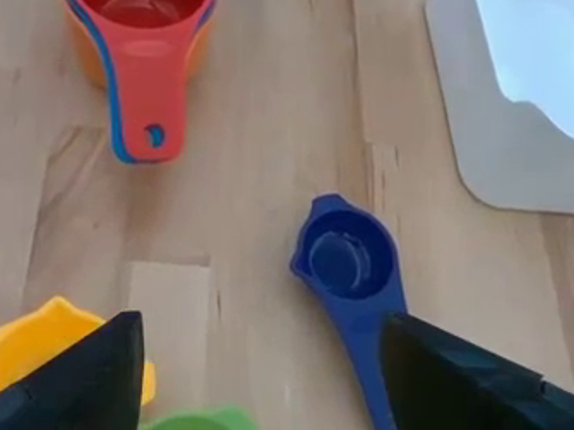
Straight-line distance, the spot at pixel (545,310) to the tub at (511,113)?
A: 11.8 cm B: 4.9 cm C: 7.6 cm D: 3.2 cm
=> A
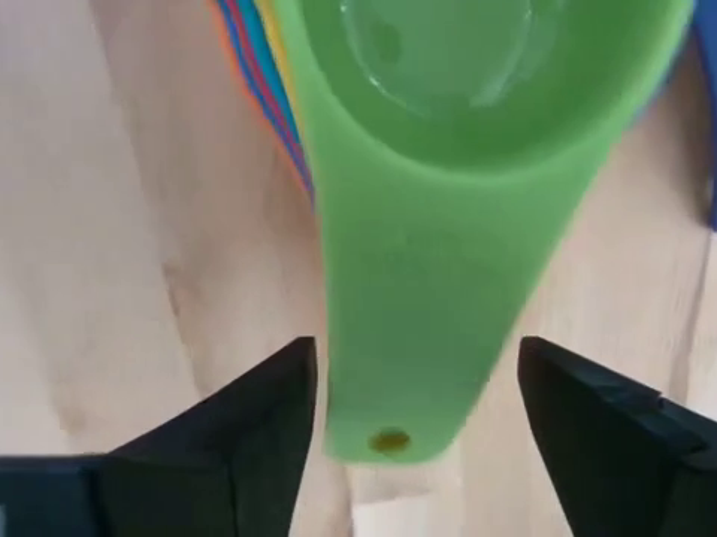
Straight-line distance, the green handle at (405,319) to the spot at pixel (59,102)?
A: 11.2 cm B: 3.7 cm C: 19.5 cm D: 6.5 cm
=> A
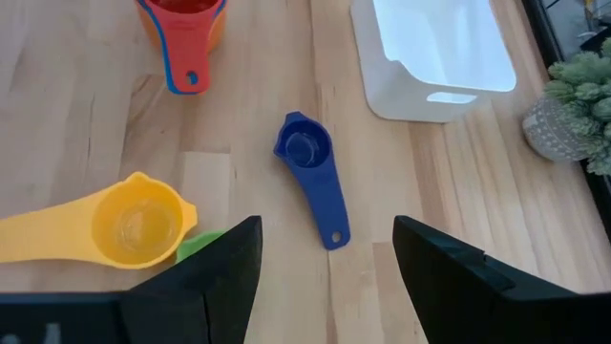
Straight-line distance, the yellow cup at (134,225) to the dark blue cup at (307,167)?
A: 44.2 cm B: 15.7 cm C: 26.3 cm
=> B
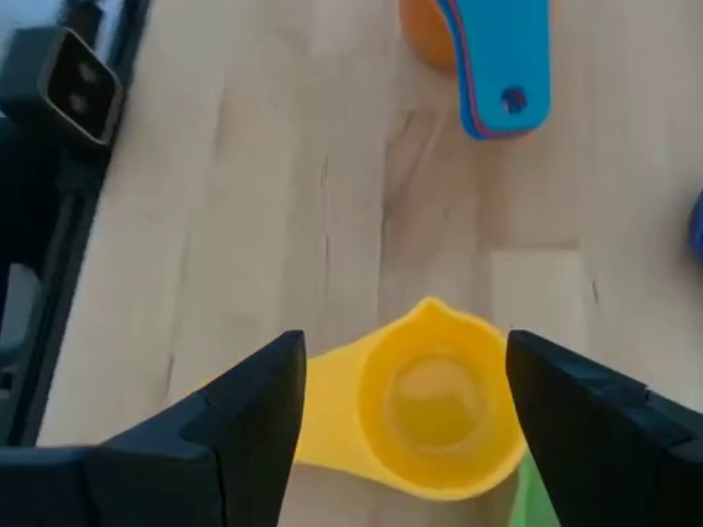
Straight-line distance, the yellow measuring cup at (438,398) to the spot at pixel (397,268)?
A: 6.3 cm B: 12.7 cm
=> A
